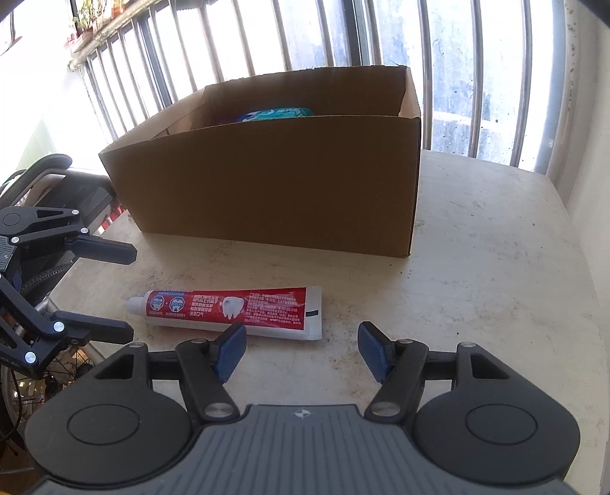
Which is further into the scene, the spot at x=165, y=297 or the spot at x=232, y=31? Reply in plain English.
That's the spot at x=232, y=31.
The spot at x=230, y=164 is less than 50 centimeters from camera, true?
yes
Depth of the spot at x=97, y=277 from the viewer in centimetres? Reply in plain English.
Estimated at 25.2 centimeters.
distance camera the spot at x=207, y=302
Measure in centimetres. Reply in plain English.
Roughly 18.1 centimeters.
Of the two, the spot at x=103, y=264 and the spot at x=396, y=331, which is closest to the camera? Reply in plain English.
The spot at x=396, y=331.
Distance between the spot at x=207, y=302 and the spot at x=232, y=31 please
Measure in centimetres. Reply in plain English.
Estimated: 78.6 centimeters.
